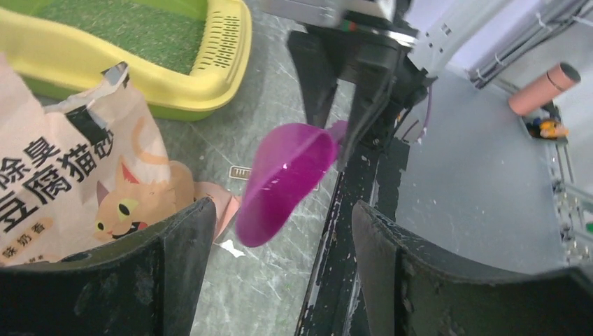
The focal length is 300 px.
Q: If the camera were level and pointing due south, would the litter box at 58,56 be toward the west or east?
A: east
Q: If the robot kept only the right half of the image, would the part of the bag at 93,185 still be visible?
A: no
